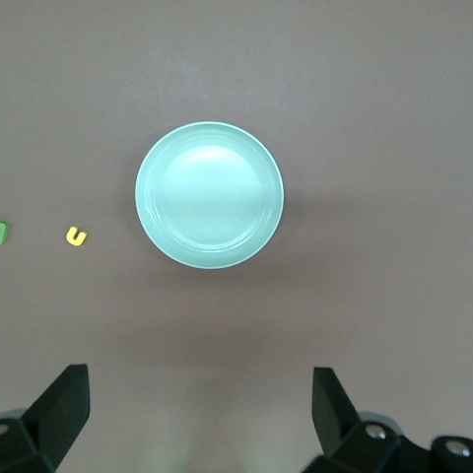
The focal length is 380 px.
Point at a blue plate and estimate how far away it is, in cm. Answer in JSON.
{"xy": [209, 184], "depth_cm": 53.0}
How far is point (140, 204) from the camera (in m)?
0.51
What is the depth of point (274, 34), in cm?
48.6
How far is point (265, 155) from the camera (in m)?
0.50
